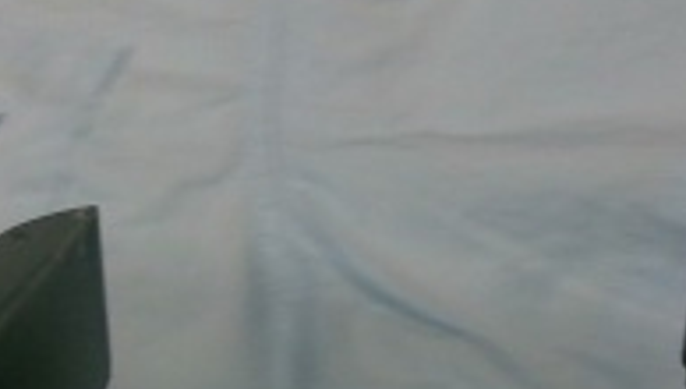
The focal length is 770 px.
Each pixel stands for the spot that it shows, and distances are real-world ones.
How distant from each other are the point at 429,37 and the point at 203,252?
2.99 inches

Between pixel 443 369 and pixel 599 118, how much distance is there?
0.068 metres

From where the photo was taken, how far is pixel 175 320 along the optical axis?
14.1 centimetres

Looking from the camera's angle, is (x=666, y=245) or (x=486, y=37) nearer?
(x=666, y=245)

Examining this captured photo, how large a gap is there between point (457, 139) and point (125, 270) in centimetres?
7.4

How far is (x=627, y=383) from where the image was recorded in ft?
0.443

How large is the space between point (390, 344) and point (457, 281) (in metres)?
0.019

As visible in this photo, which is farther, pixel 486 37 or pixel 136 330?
pixel 486 37

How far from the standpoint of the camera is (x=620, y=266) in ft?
0.486

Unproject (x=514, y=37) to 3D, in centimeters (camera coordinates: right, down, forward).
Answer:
(4.0, -3.7, 18.3)

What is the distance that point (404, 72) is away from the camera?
177 mm

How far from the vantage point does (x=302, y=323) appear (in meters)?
0.140

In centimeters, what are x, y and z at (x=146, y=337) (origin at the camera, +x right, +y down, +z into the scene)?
(-3.6, 2.6, 14.0)

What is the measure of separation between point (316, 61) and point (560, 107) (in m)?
0.056

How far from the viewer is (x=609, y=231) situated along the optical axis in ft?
0.501

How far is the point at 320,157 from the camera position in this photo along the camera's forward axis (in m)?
0.163

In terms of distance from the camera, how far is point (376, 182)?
15.9 cm

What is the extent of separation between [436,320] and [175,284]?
0.050 metres

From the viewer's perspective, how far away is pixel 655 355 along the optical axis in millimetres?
138

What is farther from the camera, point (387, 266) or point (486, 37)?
point (486, 37)

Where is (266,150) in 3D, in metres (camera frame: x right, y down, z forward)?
(-0.016, -0.009, 0.164)
